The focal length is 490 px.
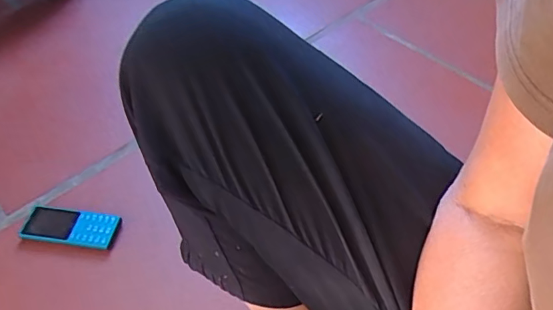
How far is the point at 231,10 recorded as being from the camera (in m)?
0.285

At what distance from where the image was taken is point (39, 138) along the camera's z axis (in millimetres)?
858

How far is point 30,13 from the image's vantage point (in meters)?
0.995

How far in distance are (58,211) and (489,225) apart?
576mm

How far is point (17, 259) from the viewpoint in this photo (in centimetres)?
63.6

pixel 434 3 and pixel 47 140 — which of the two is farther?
pixel 434 3

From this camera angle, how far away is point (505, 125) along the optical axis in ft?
0.843

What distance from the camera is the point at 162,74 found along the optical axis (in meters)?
0.268

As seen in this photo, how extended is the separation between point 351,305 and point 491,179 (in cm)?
11.8

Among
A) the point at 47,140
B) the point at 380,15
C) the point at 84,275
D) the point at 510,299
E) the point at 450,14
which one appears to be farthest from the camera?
the point at 450,14

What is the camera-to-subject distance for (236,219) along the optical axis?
0.292 metres

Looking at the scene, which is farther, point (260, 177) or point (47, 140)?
point (47, 140)

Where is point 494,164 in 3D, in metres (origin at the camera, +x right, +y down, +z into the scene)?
(0.122, 0.005, 0.271)

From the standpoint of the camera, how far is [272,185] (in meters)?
0.277

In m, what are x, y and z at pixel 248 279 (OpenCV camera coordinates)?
(-0.019, 0.087, 0.341)

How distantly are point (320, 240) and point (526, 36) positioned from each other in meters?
0.155

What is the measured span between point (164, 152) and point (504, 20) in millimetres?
196

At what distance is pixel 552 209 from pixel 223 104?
0.166 meters

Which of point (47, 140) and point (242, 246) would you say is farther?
point (47, 140)

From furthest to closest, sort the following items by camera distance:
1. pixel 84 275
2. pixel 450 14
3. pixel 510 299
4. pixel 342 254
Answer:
pixel 450 14
pixel 84 275
pixel 342 254
pixel 510 299

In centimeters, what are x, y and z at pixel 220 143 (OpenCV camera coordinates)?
(-3.2, -0.7, 27.3)

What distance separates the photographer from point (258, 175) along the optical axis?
0.904 ft
